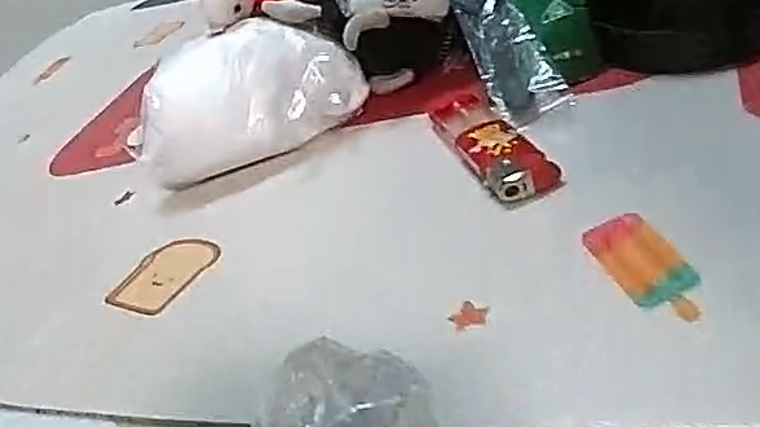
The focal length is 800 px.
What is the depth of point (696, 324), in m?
0.199
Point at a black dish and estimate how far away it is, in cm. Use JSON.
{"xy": [683, 14], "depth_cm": 31.8}
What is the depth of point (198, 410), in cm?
23.9
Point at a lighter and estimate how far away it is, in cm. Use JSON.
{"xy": [495, 150], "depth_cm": 28.4}
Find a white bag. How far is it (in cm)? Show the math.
Position in the image: (243, 105)
Opposite edges: (141, 137), (348, 52)
Span in the image = √((348 − 141)² + (137 − 52)²) = 224 px
Physical span ≈ 10.0 cm
Depth = focal length × physical span / span in the image = 800 × 10.0 / 224 = 35.7 cm
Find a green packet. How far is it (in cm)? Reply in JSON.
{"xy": [560, 27], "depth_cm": 32.1}
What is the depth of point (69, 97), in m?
0.586
